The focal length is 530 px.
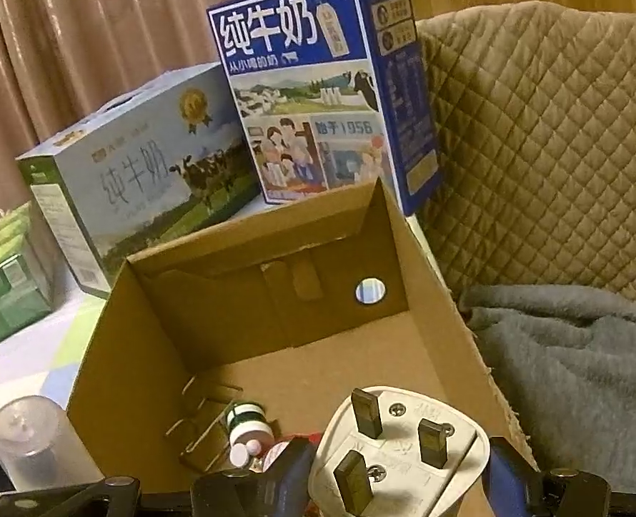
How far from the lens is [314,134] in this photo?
619mm

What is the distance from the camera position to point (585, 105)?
64.7 centimetres

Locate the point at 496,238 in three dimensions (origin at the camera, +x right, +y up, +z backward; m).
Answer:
(0.250, 0.031, -0.727)

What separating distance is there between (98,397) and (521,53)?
621 millimetres

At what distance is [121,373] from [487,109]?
0.539m

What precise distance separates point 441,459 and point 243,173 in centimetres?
66.1

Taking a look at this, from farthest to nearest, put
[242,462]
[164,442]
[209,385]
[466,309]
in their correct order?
[466,309]
[209,385]
[164,442]
[242,462]

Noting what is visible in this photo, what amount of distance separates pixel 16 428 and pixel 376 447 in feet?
0.414

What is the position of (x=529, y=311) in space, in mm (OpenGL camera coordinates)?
(300, -73, -720)

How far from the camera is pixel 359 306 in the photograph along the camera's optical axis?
0.456 m

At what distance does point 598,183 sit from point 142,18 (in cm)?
125.7

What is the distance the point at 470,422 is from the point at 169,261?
0.326 m

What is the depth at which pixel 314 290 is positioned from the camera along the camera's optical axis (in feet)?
1.440

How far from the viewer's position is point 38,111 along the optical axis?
138.5cm

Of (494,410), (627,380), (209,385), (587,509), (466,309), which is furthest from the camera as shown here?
(466,309)

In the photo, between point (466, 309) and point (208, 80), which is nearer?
point (208, 80)

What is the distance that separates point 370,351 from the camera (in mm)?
434

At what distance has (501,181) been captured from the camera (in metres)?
0.695

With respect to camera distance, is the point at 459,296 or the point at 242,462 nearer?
the point at 242,462

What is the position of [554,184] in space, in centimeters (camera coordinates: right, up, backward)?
(32.9, 11.1, -69.9)

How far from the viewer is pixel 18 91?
141.5 cm

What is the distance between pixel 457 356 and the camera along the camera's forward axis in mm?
266

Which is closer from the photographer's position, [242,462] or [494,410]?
[494,410]
